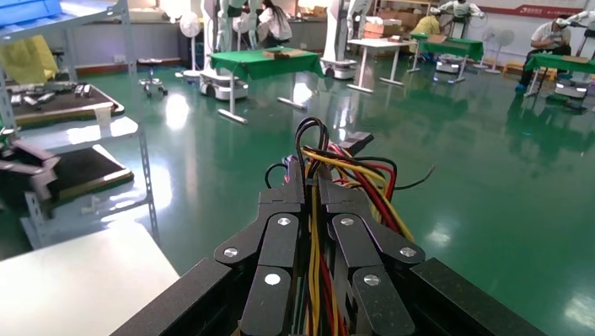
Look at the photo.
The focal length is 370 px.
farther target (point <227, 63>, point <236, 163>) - Point <227, 63>
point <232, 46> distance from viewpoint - 4.99m
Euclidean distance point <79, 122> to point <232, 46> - 3.64m
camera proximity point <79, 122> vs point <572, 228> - Point <79, 122>
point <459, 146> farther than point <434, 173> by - 0.65m
